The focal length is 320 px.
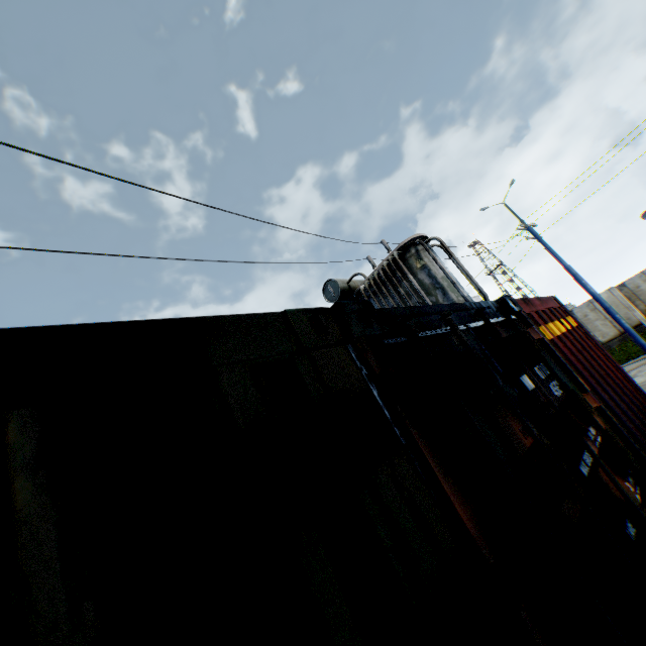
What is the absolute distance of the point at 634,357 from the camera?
15.6 metres

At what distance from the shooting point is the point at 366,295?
993 cm

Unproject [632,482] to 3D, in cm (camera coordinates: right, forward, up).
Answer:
(220, 230, -114)

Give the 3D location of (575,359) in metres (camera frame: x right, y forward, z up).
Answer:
(2.82, 3.60, -0.41)

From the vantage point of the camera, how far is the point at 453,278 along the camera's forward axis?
28.2ft

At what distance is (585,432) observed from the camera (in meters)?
2.38

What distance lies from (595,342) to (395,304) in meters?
4.52

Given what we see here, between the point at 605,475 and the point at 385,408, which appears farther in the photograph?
the point at 605,475

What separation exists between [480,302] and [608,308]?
16539mm

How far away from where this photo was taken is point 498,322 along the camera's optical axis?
274 centimetres

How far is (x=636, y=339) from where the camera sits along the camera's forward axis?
46.2 feet

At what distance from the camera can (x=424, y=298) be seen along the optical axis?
8008mm

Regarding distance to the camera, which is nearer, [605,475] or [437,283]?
[605,475]

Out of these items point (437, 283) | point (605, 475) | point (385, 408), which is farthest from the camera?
point (437, 283)

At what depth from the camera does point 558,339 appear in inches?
146

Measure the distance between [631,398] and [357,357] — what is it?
4510 mm

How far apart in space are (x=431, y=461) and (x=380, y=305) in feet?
26.2

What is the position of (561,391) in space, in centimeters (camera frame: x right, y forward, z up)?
(192, 260, -55)

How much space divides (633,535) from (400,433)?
1789mm

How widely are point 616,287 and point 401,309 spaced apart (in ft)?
100

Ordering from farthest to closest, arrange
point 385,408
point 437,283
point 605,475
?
point 437,283, point 605,475, point 385,408

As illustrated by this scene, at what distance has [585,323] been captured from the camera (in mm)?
22625
